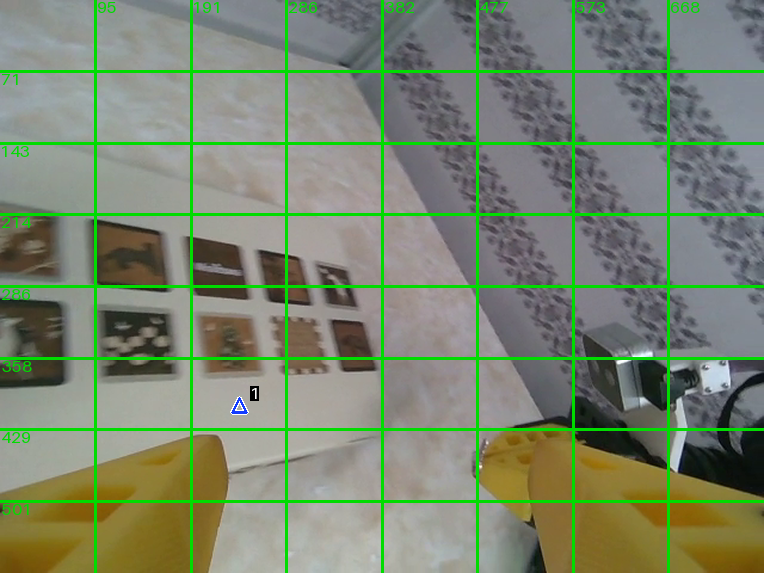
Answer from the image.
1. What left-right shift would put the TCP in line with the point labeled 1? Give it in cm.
left 7.5 centimeters
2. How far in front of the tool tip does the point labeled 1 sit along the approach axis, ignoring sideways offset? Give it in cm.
approx. 13.2 centimeters
